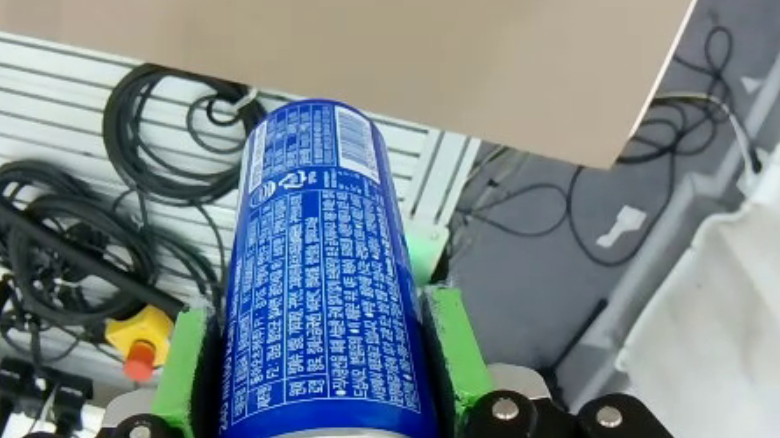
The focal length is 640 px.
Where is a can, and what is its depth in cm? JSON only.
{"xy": [330, 437], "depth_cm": 10.2}
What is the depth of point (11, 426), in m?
0.798
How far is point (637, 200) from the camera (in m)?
1.661
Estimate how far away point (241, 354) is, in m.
0.122
